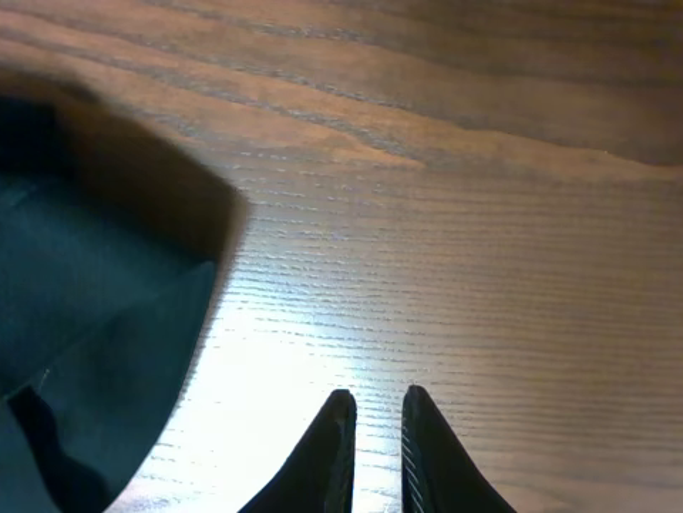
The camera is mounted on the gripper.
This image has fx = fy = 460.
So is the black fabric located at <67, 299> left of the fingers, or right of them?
Left
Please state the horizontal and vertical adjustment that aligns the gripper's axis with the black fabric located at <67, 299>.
128 mm to the left, 24 mm down
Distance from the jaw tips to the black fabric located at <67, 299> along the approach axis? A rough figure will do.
91 mm
